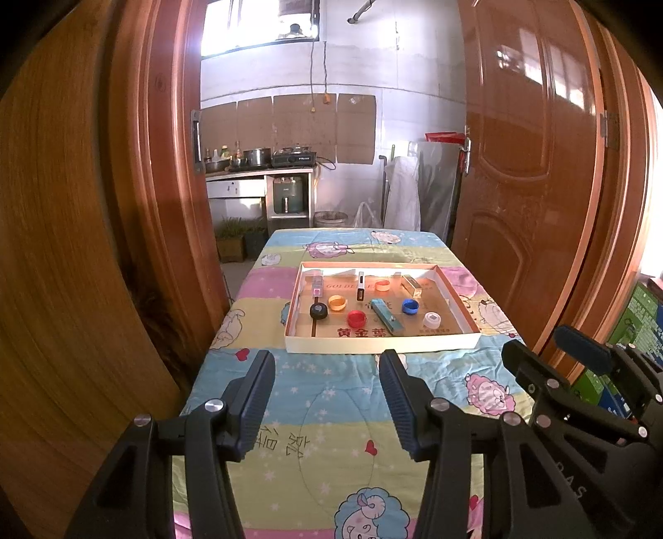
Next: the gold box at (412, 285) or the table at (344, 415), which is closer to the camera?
table
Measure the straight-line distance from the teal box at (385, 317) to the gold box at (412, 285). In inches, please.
4.5
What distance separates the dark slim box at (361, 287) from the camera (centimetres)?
44.7
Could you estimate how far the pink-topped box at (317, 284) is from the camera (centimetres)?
46.4
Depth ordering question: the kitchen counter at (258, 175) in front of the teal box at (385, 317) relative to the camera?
nope
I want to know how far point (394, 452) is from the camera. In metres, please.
0.230
